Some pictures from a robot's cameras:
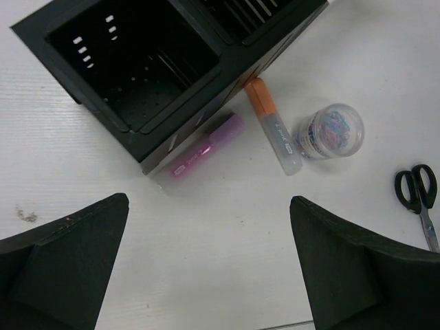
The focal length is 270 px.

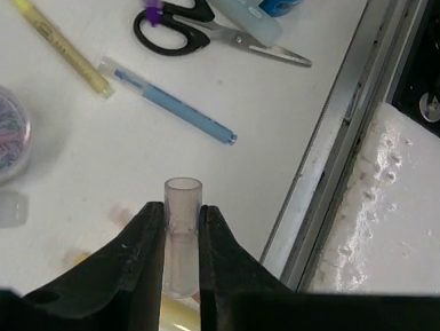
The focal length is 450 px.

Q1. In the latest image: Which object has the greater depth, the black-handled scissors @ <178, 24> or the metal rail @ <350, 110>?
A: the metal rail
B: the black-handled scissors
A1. A: the metal rail

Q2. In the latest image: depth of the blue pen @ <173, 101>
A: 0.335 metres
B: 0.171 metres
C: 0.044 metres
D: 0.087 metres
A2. A: 0.335 metres

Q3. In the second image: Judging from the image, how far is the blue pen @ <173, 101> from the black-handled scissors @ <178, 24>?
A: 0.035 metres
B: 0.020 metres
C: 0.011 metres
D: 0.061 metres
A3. D: 0.061 metres

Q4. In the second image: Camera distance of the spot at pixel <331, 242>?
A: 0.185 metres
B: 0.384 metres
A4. B: 0.384 metres

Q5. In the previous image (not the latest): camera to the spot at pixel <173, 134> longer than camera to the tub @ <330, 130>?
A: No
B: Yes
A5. A: No

